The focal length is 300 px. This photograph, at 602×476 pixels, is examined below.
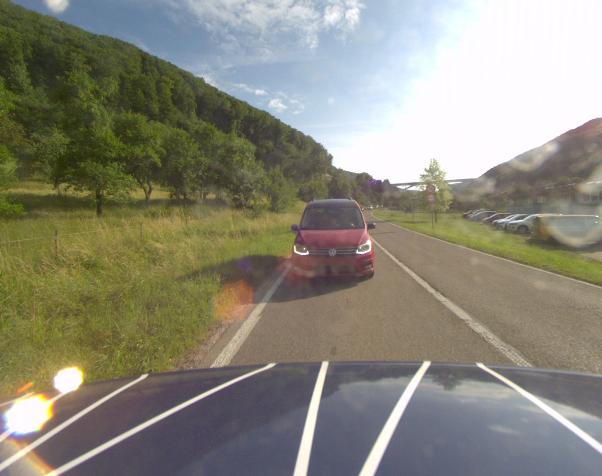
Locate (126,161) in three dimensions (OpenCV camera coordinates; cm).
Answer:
(-1141, -510, 2054)

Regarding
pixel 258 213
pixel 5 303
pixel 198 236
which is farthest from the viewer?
pixel 258 213

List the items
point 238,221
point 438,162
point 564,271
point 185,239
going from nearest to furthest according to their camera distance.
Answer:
1. point 564,271
2. point 185,239
3. point 238,221
4. point 438,162

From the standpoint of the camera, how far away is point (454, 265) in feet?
26.9

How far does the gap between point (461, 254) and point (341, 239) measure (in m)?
5.75

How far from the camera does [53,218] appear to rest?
1746 centimetres

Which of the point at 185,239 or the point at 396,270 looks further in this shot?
the point at 185,239

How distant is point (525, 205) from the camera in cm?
6157

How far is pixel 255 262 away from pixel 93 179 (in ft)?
47.0

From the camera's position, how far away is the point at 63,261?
8176mm

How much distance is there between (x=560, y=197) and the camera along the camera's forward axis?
49.1m

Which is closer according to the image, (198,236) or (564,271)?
(564,271)

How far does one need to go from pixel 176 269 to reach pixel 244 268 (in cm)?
201

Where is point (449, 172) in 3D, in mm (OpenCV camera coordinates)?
(18111, -7928, 34540)

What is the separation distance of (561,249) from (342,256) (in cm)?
1792

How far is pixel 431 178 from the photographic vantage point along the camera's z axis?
35485 mm

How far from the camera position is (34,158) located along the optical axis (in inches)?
1255

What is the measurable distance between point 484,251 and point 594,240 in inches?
536

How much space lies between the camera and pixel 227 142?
29.3m

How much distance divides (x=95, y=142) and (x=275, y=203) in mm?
17590

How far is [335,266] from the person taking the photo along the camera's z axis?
5.77m

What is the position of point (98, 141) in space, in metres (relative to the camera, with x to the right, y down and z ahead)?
(-11.47, -5.58, 17.85)

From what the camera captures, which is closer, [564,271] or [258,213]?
[564,271]
